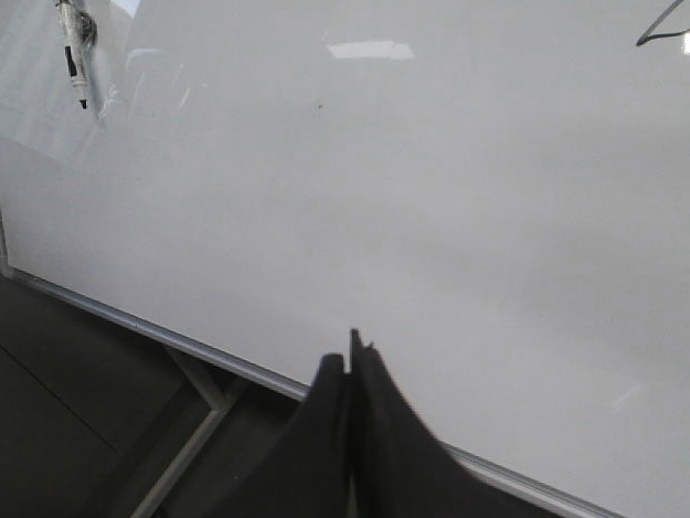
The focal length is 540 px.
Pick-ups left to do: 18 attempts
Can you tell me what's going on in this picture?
A dark gripper is held near the edge of a mostly empty white table, with a black-and-white pen lying near the top left corner.
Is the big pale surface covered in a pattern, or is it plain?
Mostly plain
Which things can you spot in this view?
White table, pen, dark gripper, floor
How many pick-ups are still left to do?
There are 18 attempts left to do.
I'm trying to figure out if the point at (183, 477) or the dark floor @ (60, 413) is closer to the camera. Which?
dark floor @ (60, 413)
